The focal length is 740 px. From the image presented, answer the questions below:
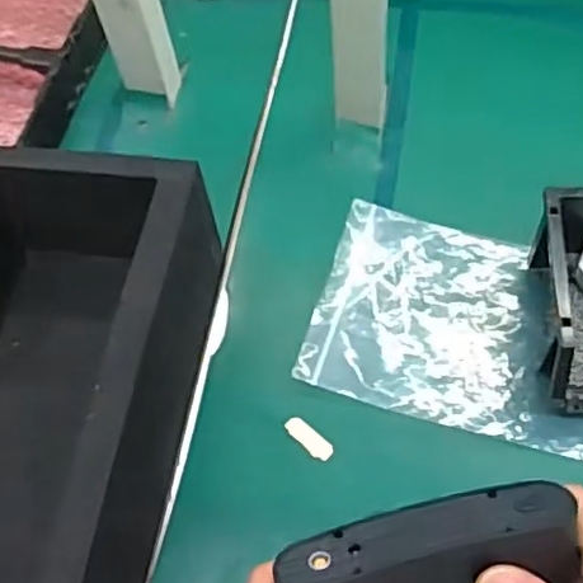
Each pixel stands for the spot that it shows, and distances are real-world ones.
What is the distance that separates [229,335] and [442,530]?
0.340m

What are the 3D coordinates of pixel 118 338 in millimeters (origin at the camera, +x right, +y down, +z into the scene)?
(-111, 33, 482)

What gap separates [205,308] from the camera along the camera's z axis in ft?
2.002

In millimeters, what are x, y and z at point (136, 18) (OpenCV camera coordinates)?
(-127, -217, 676)

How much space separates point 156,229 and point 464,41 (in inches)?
16.39

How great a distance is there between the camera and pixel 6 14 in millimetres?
862

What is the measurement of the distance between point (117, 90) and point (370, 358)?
1.240 feet

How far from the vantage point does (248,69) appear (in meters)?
0.783

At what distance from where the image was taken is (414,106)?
74.4 cm

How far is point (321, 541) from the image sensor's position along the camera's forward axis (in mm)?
295

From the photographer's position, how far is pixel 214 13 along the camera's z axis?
2.738ft

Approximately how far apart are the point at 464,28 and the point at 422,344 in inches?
14.19

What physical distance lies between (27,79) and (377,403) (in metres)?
0.482

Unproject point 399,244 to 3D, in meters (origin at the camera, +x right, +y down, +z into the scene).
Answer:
(0.091, -0.035, 0.643)

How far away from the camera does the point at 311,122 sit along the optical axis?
730 mm

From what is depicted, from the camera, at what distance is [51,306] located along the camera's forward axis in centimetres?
63.0

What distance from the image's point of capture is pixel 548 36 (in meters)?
0.778

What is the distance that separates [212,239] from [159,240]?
9.6cm
